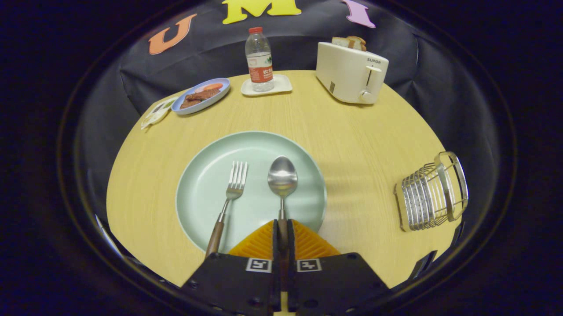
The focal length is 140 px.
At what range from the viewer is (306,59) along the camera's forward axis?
467 millimetres

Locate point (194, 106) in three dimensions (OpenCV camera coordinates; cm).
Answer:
(-23.8, -16.4, 28.5)

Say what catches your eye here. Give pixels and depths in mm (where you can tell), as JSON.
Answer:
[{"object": "pale green plate", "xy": [202, 193], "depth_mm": 181}, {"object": "steel spoon", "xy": [282, 177], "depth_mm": 184}, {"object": "wire cutlery holder", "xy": [433, 193]}]

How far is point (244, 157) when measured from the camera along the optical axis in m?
0.22

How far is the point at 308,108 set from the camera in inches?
11.64

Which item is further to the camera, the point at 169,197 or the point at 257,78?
the point at 257,78

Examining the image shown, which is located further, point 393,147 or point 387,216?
point 393,147

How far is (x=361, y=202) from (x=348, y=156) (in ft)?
0.29

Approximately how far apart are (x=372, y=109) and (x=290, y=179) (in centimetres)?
30.9

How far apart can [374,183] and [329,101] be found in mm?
246

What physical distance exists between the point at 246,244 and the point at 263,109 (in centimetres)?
29.7

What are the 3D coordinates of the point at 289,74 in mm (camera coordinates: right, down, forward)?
(13, -367, 426)

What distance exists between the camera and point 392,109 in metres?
0.30

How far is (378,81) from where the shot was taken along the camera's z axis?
0.720 ft

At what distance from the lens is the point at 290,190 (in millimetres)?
177

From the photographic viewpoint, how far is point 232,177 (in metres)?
0.20

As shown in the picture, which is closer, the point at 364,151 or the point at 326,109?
the point at 364,151

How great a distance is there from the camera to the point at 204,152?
0.20 metres
